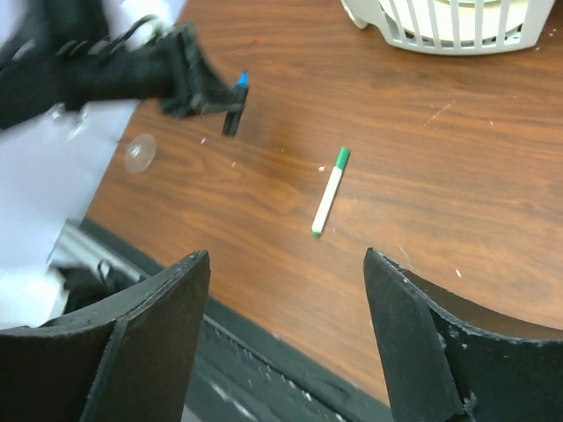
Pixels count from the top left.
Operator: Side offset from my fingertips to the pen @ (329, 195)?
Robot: 0.054 m to the right, approximately.
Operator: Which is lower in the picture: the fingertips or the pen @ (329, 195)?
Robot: The fingertips are lower in the picture.
